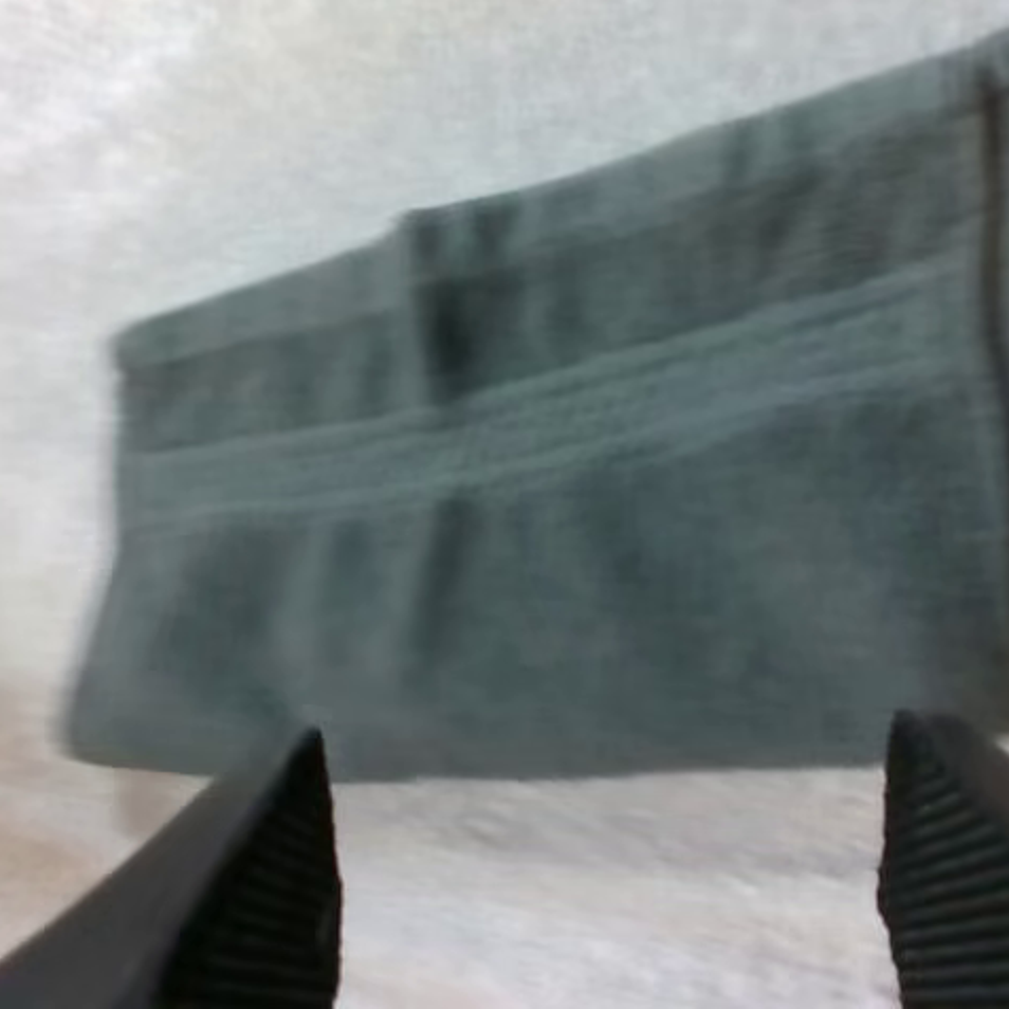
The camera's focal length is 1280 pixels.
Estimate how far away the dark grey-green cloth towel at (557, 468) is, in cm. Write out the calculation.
Physical size ~ 14.5 cm
Opposite edges: (537, 187), (579, 772)
Apparent size = sqrt((579 - 537)**2 + (772 - 187)**2) = 587 px
Depth = focal length * physical size / apparent size = 1280 * 14.5 / 587 = 31.6 cm
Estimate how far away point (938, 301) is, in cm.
25.5
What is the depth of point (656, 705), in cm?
28.6
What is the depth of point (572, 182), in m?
0.318
